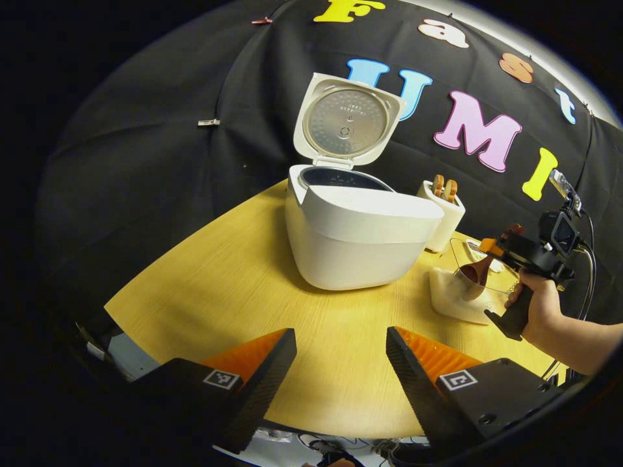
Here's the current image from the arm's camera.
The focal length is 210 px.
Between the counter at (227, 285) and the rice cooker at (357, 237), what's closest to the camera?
rice cooker

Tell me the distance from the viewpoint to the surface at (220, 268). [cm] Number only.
35.0

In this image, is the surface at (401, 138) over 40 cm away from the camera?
yep

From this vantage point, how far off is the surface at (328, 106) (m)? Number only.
0.371

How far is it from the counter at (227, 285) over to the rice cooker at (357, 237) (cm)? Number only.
23.1

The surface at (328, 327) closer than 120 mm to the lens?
nope

